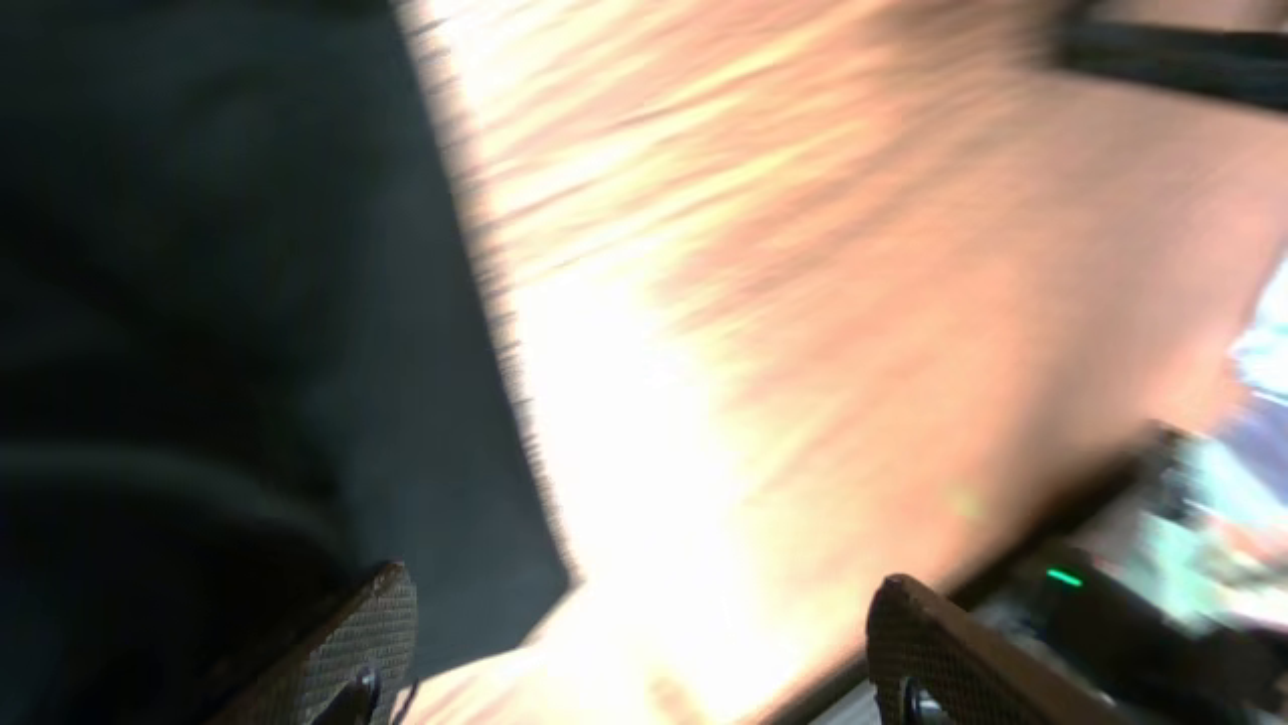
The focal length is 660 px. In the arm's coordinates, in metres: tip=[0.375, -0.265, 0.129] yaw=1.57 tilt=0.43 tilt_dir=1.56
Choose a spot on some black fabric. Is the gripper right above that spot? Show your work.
Black fabric: at (222, 321)
Going straight down, the gripper lands at: (466, 297)
Error right in the image ≈ -0.066 m
Error up in the image ≈ 0.003 m
Image right, in the arm's axes = (cos(yaw), sin(yaw)) = (cos(1.57), sin(1.57)) = (0.001, 1.000)
Image up, in the arm's axes = (-sin(yaw), cos(yaw)) = (-1.000, 0.001)
Move = error right · image right + error up · image up = -0.066 · (0.001, 1.000) + 0.003 · (-1.000, 0.001) = (-0.003, -0.066) m
New position = tip + move = (0.375, -0.265) + (-0.003, -0.066) = (0.372, -0.331) m
Distance to move = √((-0.003)² + (-0.066)²) = 0.066 m
Lined up (within 0.02 m)? 0.066 ≥ 0.02, so no
